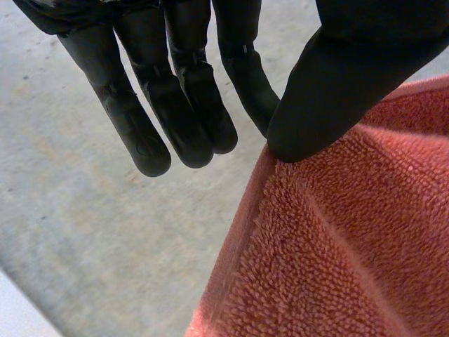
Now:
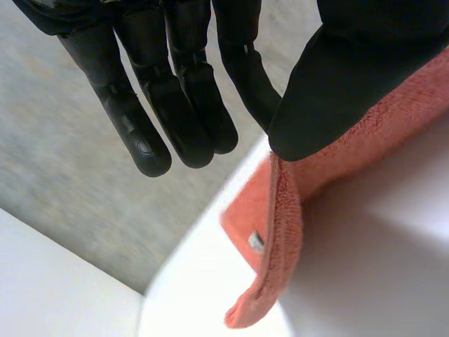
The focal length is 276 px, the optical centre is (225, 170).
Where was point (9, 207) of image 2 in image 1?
[44, 307]
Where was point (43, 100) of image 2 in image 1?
[101, 209]
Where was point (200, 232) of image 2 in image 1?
out of view
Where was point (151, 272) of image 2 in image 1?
out of view
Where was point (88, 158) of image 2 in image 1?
[127, 267]
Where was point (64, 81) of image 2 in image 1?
[122, 195]
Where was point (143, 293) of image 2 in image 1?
out of view
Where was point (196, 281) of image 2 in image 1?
out of view
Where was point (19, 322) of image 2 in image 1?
out of view
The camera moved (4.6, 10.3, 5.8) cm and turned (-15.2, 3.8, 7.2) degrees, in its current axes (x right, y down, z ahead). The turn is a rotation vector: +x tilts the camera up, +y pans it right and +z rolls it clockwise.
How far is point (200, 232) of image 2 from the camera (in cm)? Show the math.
Same point in image 1: out of view, so can't triangulate
Depth by eye ~ 54.1 cm
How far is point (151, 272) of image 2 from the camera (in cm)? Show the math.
Same point in image 1: out of view, so can't triangulate
Depth by eye ~ 61.8 cm
